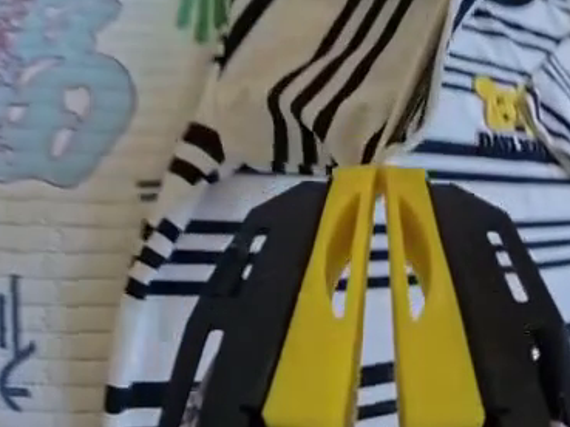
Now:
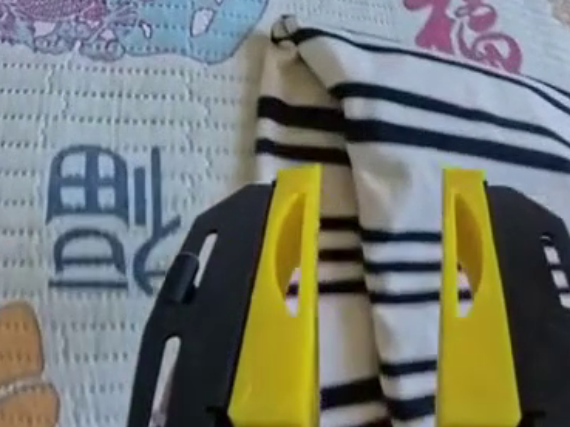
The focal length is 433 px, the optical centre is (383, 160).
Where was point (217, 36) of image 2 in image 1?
[75, 156]
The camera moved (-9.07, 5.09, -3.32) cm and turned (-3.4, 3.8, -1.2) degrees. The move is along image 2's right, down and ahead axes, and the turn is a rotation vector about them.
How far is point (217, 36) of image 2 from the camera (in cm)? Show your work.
Same point in image 1: (75, 156)
Lens distortion: too large to triangulate
Estimated depth ≈ 22.5 cm
